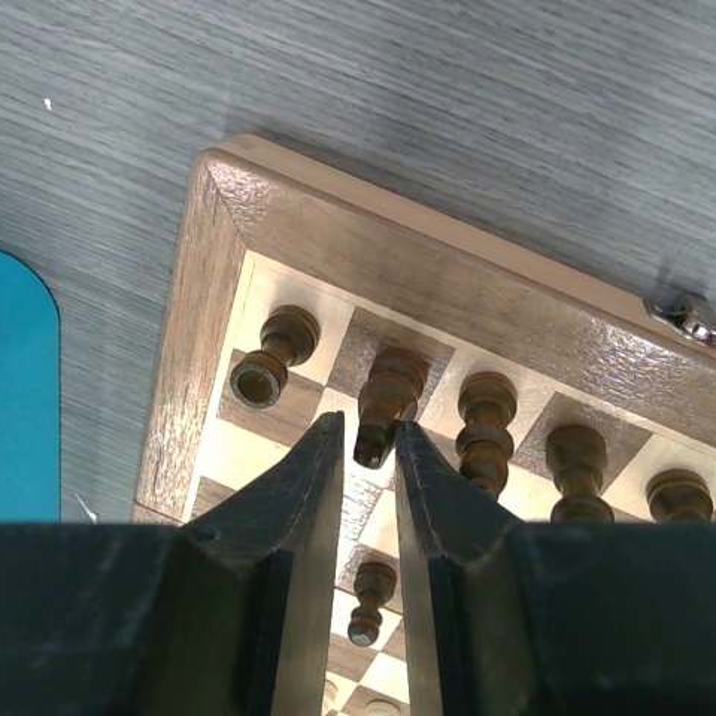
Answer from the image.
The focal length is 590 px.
tool tip to the board at (205, 343) ... 64 mm.
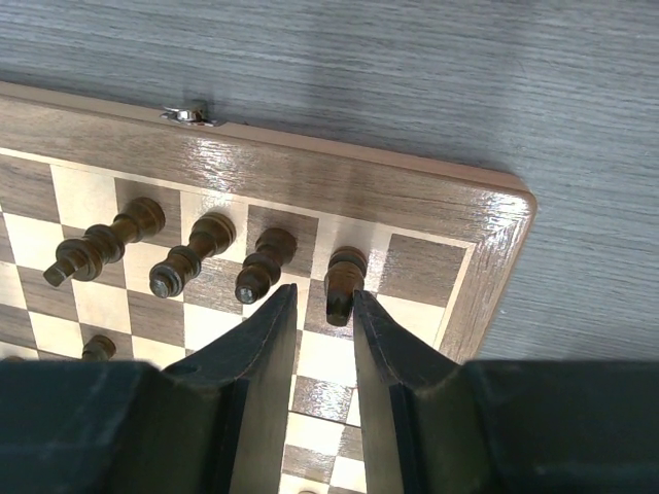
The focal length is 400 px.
tool tip to the board at (340, 177) ... 46 mm.
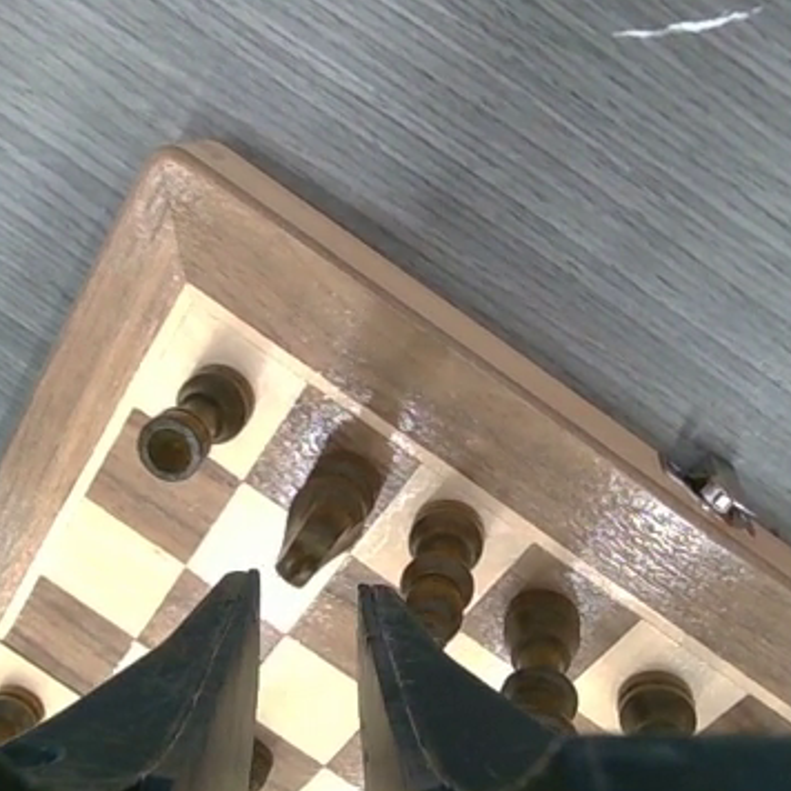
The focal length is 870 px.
tool tip to the leaning dark knight at (332, 507) ... 28 mm.
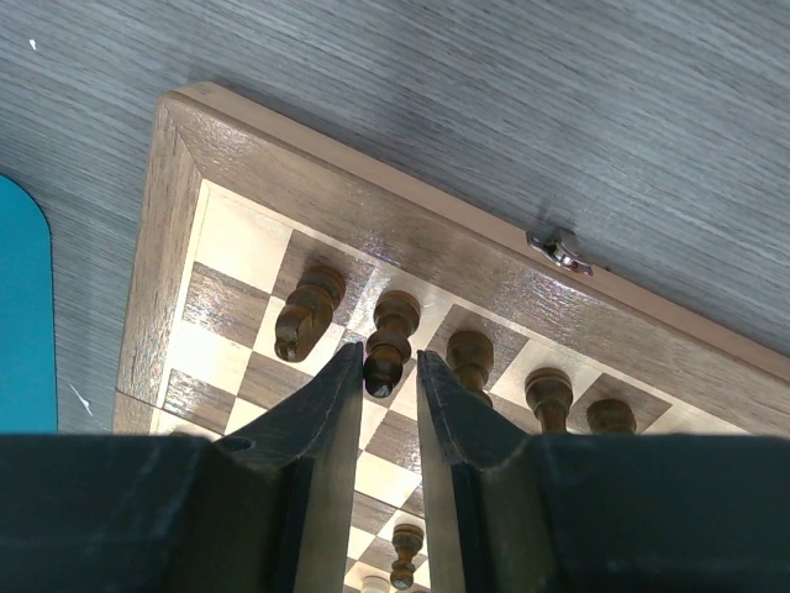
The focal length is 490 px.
tool tip to the dark knight at (306, 315) ... 27 mm.
